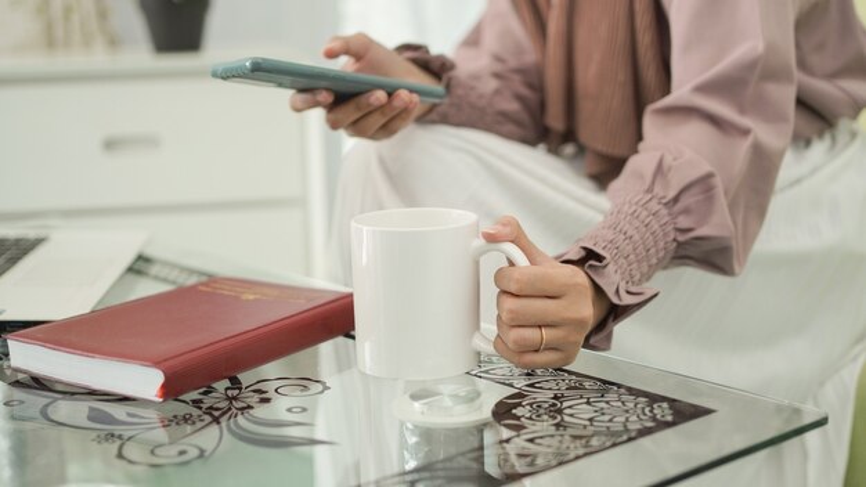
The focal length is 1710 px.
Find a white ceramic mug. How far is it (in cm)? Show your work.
Location: (419, 291)
Edge pixels: (414, 379), (424, 208)
Apparent span = sqrt((424 - 414)^2 + (379 - 208)^2) = 171 px
Actual span: about 9.5 cm
Distance = focal length * actual span / apparent span = 1710 * 9.5 / 171 = 95.0 cm
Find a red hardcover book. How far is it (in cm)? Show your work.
Location: (181, 336)
Edge pixels: (13, 364), (350, 309)
Apparent span = sqrt((350 - 13)^2 + (364 - 309)^2) = 341 px
Actual span: about 20.0 cm
Distance = focal length * actual span / apparent span = 1710 * 20.0 / 341 = 100.3 cm
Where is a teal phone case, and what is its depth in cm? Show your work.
Location: (316, 79)
Edge pixels: (213, 65), (446, 93)
Apparent span = sqrt((446 - 213)^2 + (93 - 65)^2) = 235 px
Actual span: about 15.1 cm
Distance = focal length * actual span / apparent span = 1710 * 15.1 / 235 = 109.9 cm
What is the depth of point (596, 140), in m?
1.408
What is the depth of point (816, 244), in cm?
130.1
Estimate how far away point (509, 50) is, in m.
1.547
